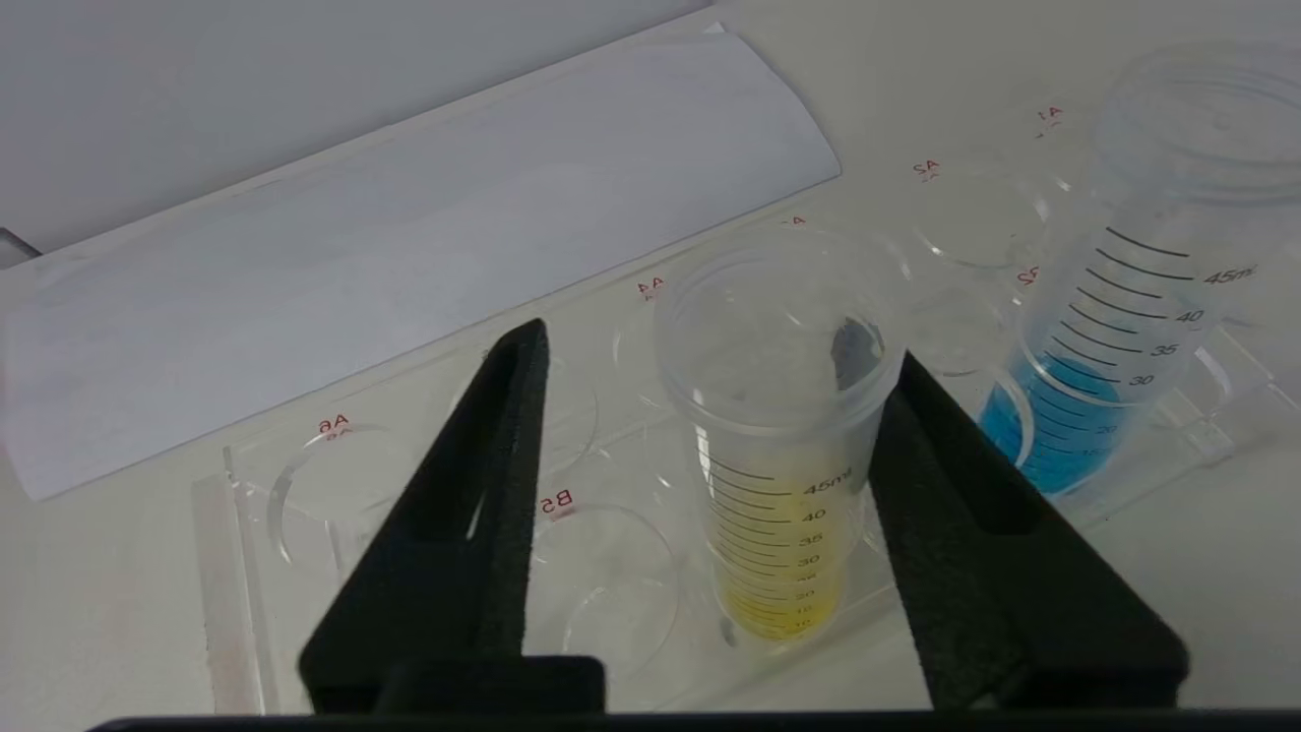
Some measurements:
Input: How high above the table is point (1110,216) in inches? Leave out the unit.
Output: 4.2
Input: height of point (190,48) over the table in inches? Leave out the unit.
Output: 2.1
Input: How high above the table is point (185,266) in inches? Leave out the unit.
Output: 0.0
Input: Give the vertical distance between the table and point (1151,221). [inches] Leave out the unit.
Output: 4.4
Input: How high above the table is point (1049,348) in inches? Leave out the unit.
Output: 3.0
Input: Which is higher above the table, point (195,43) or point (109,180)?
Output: point (195,43)
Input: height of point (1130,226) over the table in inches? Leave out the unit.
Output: 4.3
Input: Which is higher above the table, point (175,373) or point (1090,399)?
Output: point (1090,399)
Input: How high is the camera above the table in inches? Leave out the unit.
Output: 7.6
